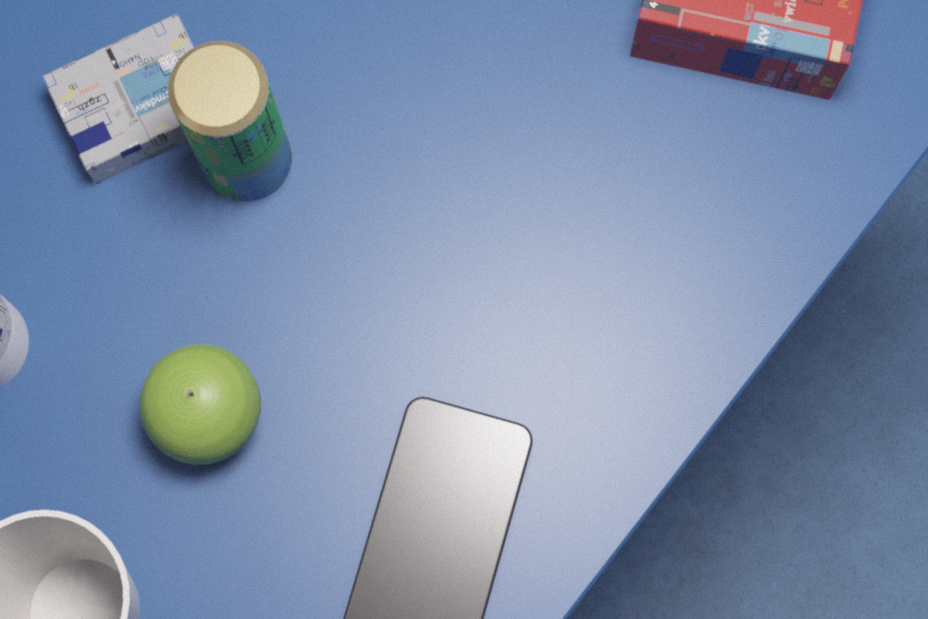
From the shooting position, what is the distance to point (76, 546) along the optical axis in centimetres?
101.1

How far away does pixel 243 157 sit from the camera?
1.003m

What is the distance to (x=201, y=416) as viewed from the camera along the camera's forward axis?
3.281 feet

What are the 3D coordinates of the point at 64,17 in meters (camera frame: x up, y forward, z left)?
(0.178, 1.116, 0.244)

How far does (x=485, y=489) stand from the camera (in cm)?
104.3

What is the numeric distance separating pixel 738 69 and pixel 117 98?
0.366 m

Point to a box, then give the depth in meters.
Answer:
(122, 100), 1.072 meters

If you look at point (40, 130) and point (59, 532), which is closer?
point (59, 532)

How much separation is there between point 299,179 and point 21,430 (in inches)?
8.61

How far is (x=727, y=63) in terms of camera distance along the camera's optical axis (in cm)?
108.0

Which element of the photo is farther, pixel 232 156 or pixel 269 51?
pixel 269 51

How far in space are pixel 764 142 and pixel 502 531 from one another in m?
0.281

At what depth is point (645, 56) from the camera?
1100mm

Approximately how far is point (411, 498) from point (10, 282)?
0.888ft

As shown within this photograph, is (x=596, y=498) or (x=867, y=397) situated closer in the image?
(x=596, y=498)

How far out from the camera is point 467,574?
103.2cm

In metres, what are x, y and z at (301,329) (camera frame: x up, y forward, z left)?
(-0.012, 1.072, 0.095)

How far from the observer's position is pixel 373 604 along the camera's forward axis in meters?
1.029
